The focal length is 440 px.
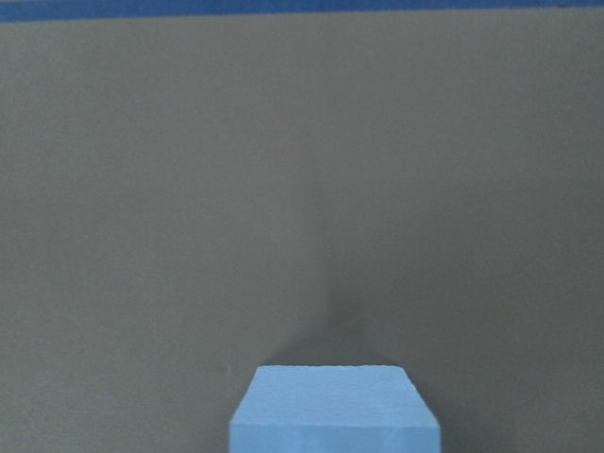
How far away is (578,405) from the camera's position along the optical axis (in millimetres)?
179

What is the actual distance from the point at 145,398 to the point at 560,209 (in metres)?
0.191

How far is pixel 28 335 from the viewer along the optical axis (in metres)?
0.189

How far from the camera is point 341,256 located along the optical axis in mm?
184

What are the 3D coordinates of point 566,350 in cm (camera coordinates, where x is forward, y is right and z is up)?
(17.9, 10.9, -5.0)

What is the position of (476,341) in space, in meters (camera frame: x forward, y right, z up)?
(0.181, 0.072, -0.047)

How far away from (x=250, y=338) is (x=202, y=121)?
95mm

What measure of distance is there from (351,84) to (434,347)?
11.6 centimetres

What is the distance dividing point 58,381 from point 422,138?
0.613ft

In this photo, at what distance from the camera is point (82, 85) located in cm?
19.1

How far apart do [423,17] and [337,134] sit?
62mm

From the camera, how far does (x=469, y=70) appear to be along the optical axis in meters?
0.184

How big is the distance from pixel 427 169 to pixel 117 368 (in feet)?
0.512

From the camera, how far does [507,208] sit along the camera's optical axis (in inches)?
7.16

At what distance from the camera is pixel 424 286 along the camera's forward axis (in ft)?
0.599

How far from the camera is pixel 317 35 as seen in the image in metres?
0.187

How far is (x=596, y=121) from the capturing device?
18.1cm

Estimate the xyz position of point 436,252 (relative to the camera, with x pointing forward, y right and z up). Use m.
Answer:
(0.183, 0.056, -0.010)
